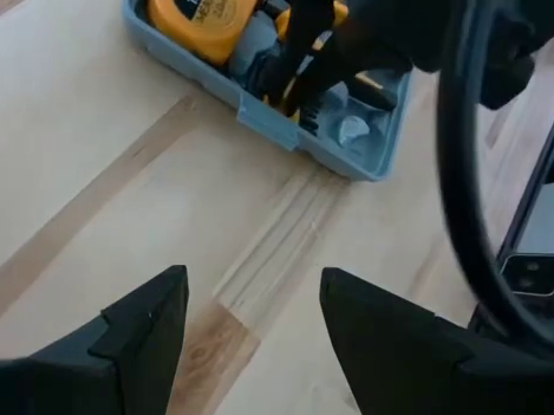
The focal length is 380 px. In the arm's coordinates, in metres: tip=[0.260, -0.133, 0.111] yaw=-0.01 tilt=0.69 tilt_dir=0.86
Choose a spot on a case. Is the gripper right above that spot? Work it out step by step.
Case: at (367, 159)
Where the gripper would land: (146, 279)
Error right in the picture ≈ 0.159 m
Error up in the picture ≈ 0.088 m
Picture right, in the arm's axes = (cos(yaw), sin(yaw)) = (cos(-0.01), sin(-0.01)) = (1.000, -0.010)
Picture up, in the arm's axes = (-sin(yaw), cos(yaw)) = (0.010, 1.000)
Move = error right · picture right + error up · picture up = 0.159 · (1.000, -0.010) + 0.088 · (0.010, 1.000) = (0.160, 0.086) m
Goal = tip + move = (0.260, -0.133) + (0.160, 0.086) = (0.420, -0.047) m
Distance to move = √(0.160² + 0.086²) = 0.182 m
Lined up (within 0.02 m)? 0.182 ≥ 0.02, so no
